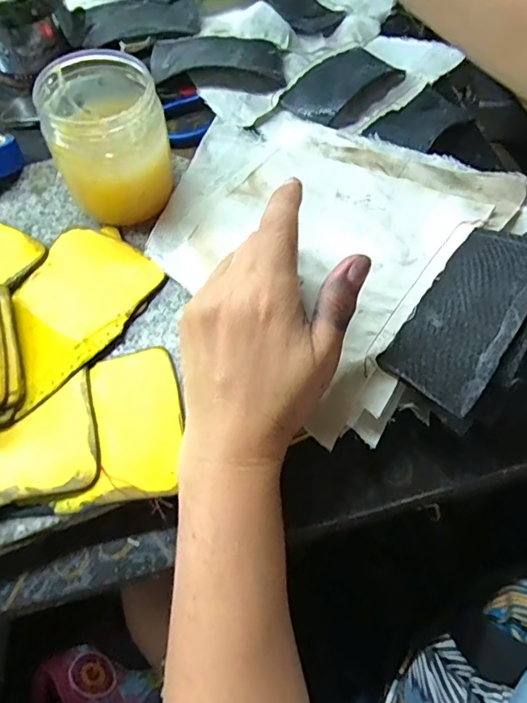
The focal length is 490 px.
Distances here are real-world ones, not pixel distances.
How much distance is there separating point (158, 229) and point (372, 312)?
0.157 m

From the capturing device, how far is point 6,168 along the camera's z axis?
360mm

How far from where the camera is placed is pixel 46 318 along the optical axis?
0.305 meters

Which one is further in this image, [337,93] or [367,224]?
[337,93]

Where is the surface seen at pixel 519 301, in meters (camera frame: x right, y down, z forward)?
(0.140, -0.027, 0.265)

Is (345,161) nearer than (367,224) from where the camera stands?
No

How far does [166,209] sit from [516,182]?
24.6cm

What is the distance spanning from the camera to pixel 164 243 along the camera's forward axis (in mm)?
333

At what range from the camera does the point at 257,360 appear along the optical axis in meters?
0.235

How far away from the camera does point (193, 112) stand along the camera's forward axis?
42.2 centimetres

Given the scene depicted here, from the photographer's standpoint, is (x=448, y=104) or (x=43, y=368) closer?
(x=43, y=368)

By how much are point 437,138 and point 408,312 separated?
19.5cm

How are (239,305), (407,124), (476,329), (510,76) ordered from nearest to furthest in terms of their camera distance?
1. (239,305)
2. (476,329)
3. (510,76)
4. (407,124)

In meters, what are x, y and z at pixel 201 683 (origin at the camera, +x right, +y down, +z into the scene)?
(-0.028, 0.149, 0.218)

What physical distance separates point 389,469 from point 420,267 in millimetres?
125

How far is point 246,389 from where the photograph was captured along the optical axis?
0.777 ft

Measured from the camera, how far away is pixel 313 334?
9.34 inches

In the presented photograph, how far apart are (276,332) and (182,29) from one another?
1.190ft

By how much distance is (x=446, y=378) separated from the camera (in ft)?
0.859

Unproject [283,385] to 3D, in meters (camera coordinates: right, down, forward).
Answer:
(0.010, 0.016, 0.235)

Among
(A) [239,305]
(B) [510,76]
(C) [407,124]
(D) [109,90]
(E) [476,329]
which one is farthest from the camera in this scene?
(C) [407,124]

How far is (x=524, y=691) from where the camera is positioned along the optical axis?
250 millimetres

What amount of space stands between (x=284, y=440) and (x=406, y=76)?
0.378 m
